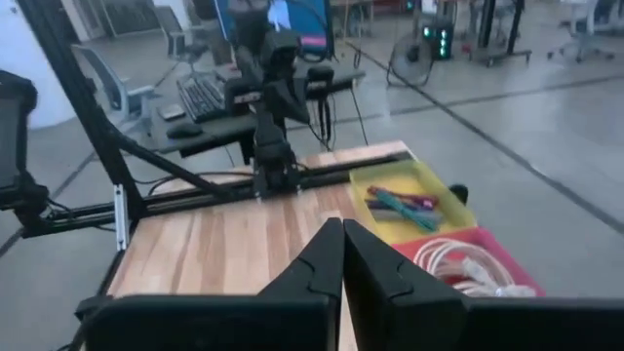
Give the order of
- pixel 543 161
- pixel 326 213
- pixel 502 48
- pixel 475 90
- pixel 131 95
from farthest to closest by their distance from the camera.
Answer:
pixel 502 48 → pixel 475 90 → pixel 131 95 → pixel 543 161 → pixel 326 213

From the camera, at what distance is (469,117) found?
9.999ft

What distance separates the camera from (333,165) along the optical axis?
90.2cm

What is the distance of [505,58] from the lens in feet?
14.380

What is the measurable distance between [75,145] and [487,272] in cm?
353.1

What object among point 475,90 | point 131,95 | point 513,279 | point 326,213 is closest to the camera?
point 513,279

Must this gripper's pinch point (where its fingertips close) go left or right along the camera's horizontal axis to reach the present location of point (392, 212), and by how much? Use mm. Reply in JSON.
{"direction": "right", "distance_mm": 166}

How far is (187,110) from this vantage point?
3.861 ft

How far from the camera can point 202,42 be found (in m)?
3.802

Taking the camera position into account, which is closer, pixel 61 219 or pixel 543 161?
pixel 61 219

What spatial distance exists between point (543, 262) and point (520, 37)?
4.480 meters

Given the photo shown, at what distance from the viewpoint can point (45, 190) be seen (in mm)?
756

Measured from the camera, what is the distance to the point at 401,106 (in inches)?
134.00

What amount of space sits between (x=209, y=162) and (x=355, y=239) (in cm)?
99.8

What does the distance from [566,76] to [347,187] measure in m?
4.186

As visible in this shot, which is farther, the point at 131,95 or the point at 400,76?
the point at 400,76

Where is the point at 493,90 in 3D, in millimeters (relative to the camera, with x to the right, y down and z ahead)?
(2012, -979, 3556)

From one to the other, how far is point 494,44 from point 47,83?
5.467 m

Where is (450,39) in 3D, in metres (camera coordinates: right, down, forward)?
(1.854, -1.869, 4.302)

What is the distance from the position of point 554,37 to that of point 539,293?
582.9 centimetres

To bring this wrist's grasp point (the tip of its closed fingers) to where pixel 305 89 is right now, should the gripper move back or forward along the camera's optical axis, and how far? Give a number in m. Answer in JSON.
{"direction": "forward", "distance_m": 0.406}

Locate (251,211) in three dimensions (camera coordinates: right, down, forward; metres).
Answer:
(-0.153, 0.081, 0.783)

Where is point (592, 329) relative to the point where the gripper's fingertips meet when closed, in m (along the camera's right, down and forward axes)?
(0.022, -0.001, -0.072)

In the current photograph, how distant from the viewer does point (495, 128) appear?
9.262 ft

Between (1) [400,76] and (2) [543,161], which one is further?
(1) [400,76]

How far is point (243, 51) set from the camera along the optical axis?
52.7 cm

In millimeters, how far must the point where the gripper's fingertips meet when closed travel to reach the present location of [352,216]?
633
